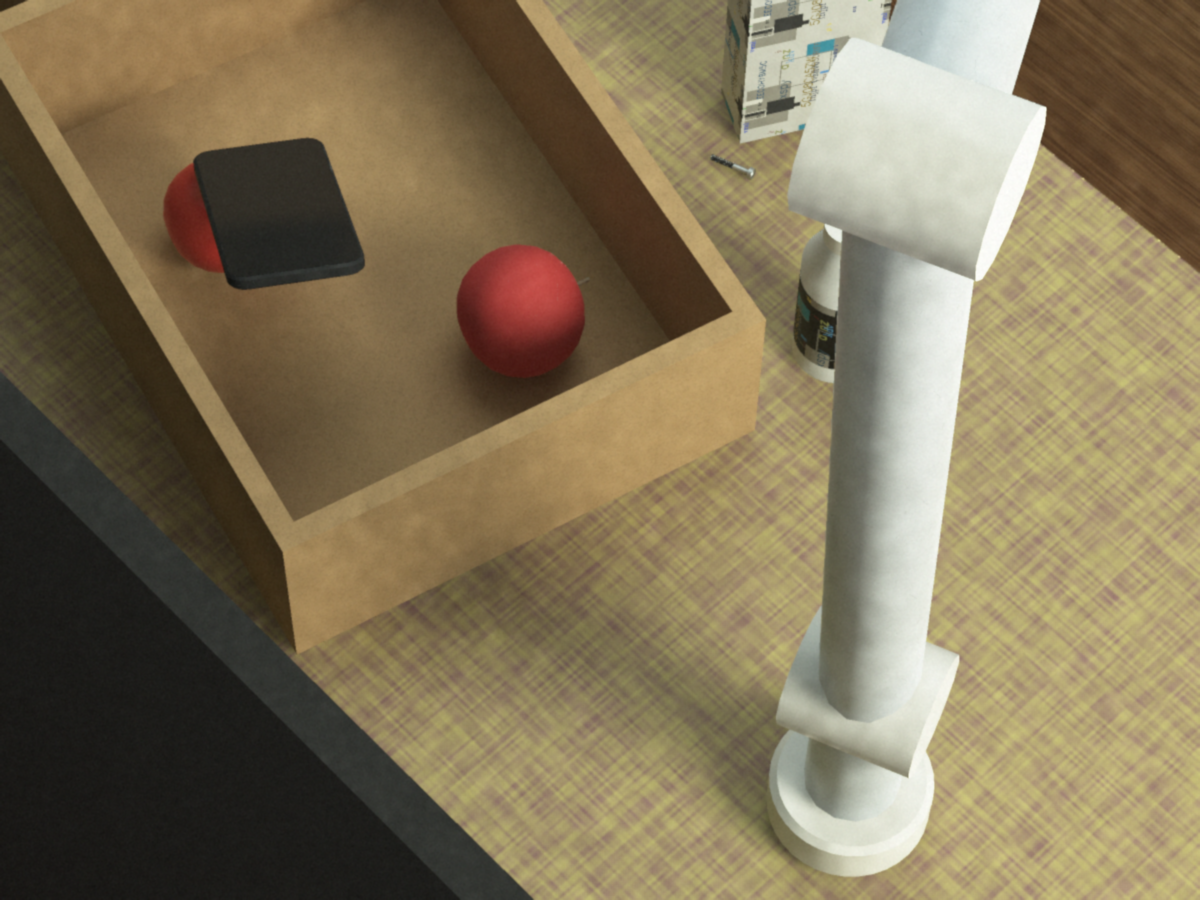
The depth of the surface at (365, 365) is 2.04 metres.
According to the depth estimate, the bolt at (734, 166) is 2.12 metres from the camera.
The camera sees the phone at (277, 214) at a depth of 1.96 metres.
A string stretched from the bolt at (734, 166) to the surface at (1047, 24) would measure 0.59 metres.
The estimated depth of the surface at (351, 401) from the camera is 2.03 metres.
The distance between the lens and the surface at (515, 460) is 1.90 metres.
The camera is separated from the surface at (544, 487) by 1.95 metres.
